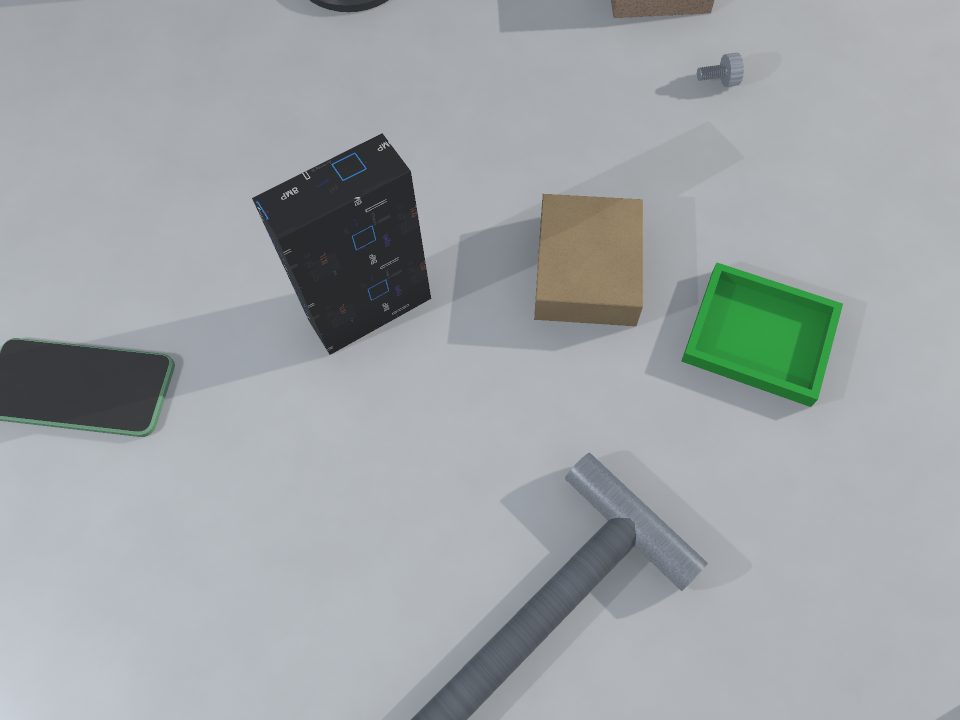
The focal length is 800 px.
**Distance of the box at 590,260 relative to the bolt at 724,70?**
The distance is about 25.3 centimetres.

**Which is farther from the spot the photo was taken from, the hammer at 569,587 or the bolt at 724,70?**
That's the bolt.

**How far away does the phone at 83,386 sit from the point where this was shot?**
The depth is 62.6 centimetres.

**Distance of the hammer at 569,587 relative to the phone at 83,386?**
My estimate is 40.2 centimetres.

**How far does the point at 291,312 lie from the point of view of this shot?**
65.9 centimetres.

